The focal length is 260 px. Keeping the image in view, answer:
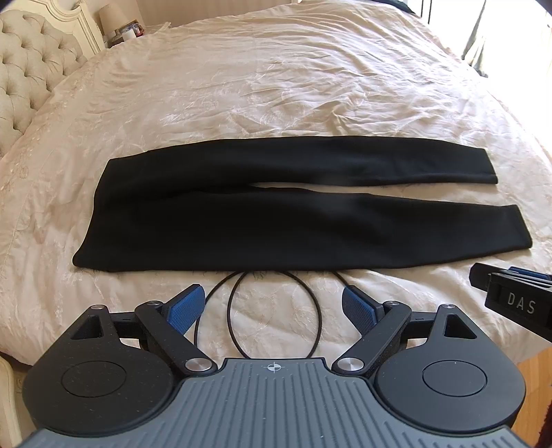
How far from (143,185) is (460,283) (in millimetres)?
553

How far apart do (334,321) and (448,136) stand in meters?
0.453

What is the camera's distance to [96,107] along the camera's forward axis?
0.671 meters

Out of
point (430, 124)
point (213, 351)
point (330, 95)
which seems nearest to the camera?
point (213, 351)

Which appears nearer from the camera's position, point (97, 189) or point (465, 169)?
point (465, 169)

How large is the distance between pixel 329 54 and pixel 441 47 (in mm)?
616

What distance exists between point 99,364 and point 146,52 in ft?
4.461

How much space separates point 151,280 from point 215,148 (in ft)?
0.868

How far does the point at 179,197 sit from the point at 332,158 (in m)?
0.269

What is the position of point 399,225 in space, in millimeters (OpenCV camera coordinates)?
(188, -3, 344)

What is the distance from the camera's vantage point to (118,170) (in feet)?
1.500

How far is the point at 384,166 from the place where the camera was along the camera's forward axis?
1.320 ft

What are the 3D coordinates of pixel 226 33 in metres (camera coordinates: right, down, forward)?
(-0.205, -0.863, 0.878)

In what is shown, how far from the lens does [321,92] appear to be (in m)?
0.538

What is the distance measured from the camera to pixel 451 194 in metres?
0.361

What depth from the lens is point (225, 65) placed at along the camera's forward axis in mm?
674

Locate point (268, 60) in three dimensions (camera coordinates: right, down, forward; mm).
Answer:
(-12, -506, 651)

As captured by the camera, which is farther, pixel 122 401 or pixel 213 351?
pixel 213 351

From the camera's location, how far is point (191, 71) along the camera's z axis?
69.2 centimetres

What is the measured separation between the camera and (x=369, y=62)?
0.606m

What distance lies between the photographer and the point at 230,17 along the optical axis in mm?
1019

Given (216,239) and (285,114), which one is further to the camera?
(285,114)

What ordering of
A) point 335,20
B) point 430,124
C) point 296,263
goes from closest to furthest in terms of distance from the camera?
1. point 296,263
2. point 430,124
3. point 335,20
